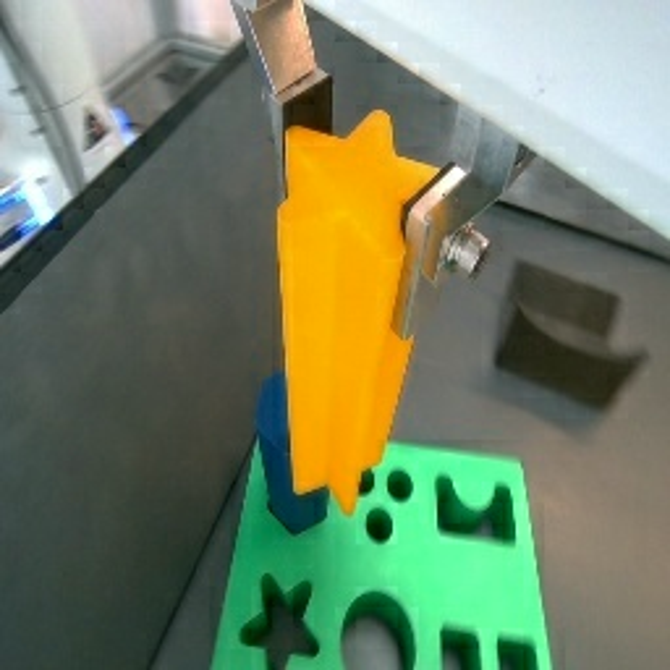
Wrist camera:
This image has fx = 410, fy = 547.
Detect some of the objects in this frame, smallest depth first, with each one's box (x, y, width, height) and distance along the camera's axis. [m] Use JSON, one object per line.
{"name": "blue block", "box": [256, 372, 74, 162], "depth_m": 0.295}
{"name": "green shape sorting board", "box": [212, 445, 338, 225], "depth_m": 0.317}
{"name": "dark gray block", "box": [495, 262, 151, 146], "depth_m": 0.481}

